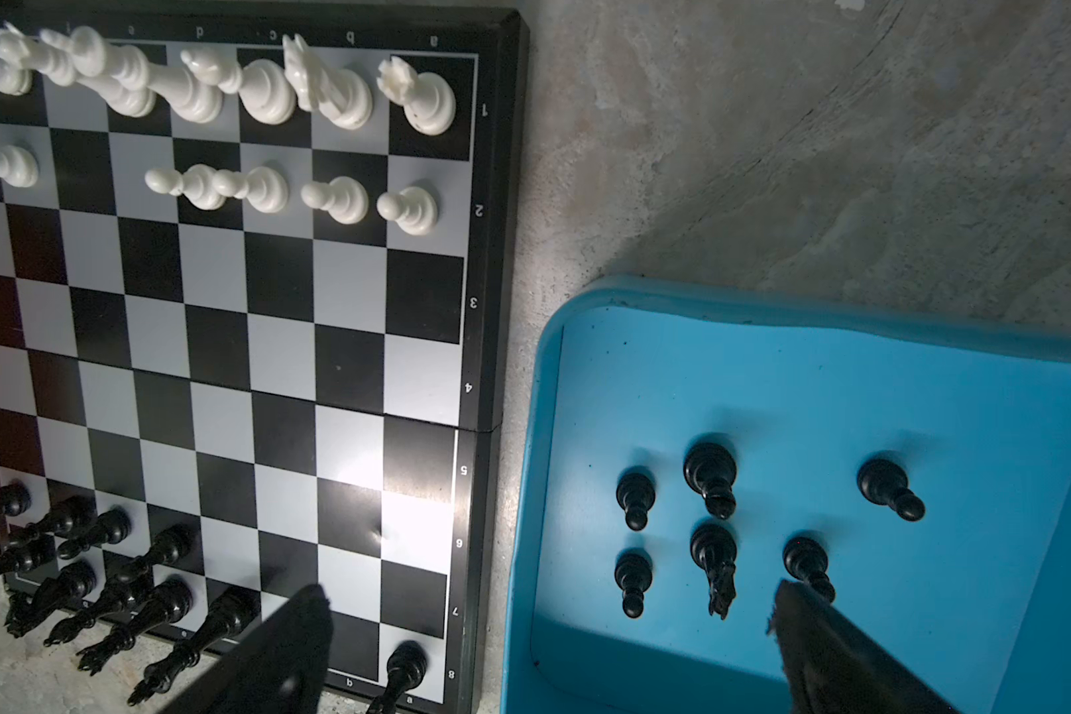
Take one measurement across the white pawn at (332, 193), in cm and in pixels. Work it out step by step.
Physical span ≈ 2.1 cm
Edges: (310, 182), (367, 211)
Span in pixels = sqrt((367 - 310)^2 + (211 - 182)^2) = 64 px
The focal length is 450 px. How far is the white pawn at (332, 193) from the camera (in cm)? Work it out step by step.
Depth = focal length * physical span / span in pixels = 450 * 2.1 / 64 = 14.8 cm
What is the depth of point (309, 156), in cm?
17.1
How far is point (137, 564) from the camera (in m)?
0.20
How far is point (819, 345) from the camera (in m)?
0.16
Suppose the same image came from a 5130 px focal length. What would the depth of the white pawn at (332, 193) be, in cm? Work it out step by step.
Depth = focal length * physical span / span in pixels = 5130 * 2.1 / 64 = 168.3 cm
